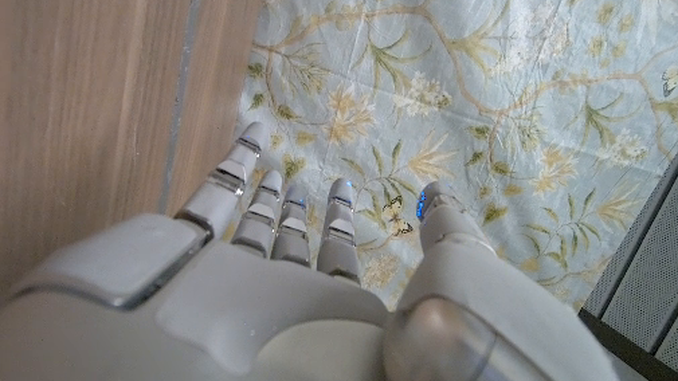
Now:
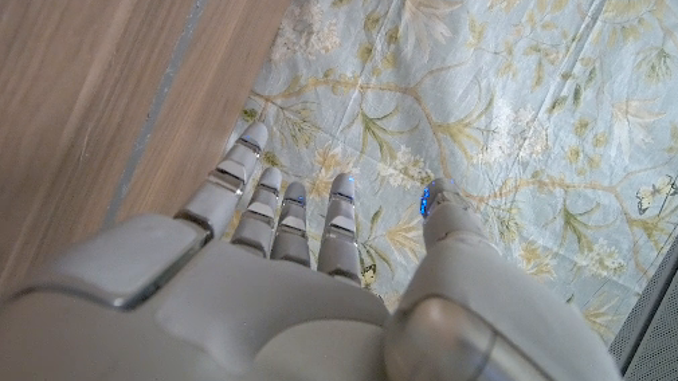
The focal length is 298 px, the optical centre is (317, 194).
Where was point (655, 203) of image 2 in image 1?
out of view
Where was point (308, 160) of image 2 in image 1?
[322, 106]
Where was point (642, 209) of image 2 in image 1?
[667, 91]
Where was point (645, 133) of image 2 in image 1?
[675, 6]
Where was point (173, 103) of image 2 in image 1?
[193, 80]
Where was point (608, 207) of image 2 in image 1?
[632, 95]
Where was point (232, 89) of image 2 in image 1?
[237, 47]
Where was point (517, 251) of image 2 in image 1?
[539, 157]
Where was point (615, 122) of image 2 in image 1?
[643, 0]
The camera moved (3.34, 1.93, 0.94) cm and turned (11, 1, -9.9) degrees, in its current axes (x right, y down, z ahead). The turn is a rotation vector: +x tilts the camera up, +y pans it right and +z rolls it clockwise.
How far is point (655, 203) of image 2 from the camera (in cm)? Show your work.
Same point in image 1: out of view, so can't triangulate
Depth ≈ 57.6 cm
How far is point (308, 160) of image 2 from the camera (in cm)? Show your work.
Same point in image 1: (322, 106)
Lens distortion: small
Corrected for the turn = (322, 106) rotated by (-11, -1, 9.9) degrees = (326, 167)
Shift in x = 326 − 308 = 18 px
Pixels from centre = 326 − 317 = 9 px
Depth = (focal length × move right − pixels from centre × move ahead) ÷ shift = (298 × 3.34 − 9 × 0.94) ÷ 18 = (995.32 − 8.46) ÷ 18 = 986.86 ÷ 18 = 54.8 cm
